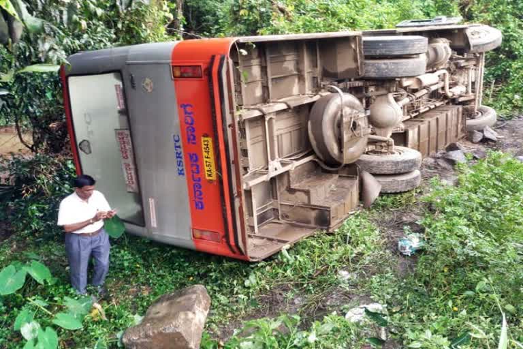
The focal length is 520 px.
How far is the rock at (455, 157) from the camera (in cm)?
846.1
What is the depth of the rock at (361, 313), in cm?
416.0
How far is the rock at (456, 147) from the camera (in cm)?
930.5
